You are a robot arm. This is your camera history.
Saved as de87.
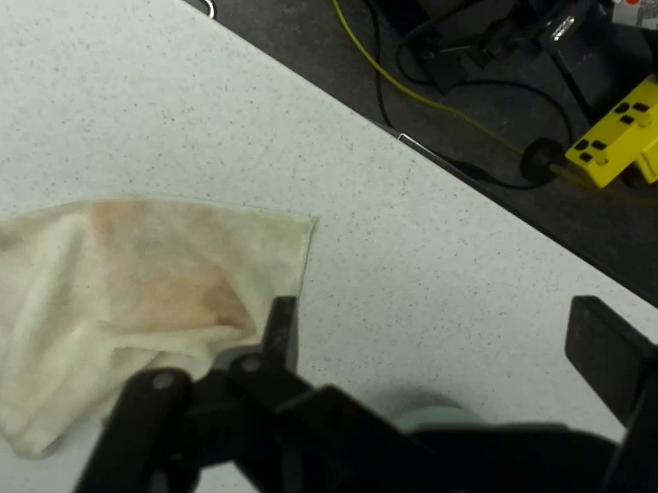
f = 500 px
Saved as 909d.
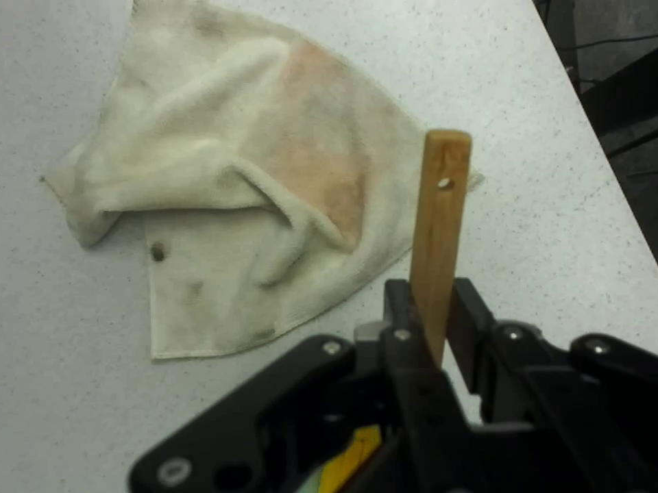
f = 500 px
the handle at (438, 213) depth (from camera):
15.6 centimetres
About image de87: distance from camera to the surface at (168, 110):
34.7 centimetres
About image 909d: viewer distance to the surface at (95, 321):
39.8 centimetres
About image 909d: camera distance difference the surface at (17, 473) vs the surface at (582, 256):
6.8 centimetres
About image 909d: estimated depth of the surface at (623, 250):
34.5 centimetres
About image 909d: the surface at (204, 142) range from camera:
36.5 centimetres
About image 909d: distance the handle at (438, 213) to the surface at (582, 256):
24.0 centimetres
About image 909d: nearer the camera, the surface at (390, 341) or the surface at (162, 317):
The surface at (390, 341)
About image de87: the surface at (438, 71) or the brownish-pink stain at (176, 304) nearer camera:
The brownish-pink stain at (176, 304)
